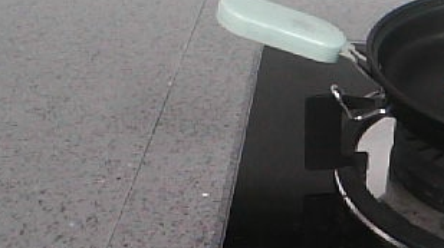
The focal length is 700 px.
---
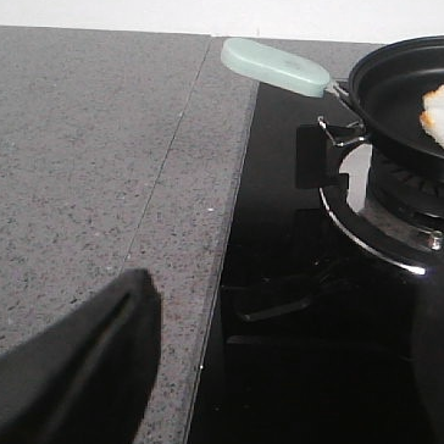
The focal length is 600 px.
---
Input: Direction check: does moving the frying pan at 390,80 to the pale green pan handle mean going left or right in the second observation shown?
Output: left
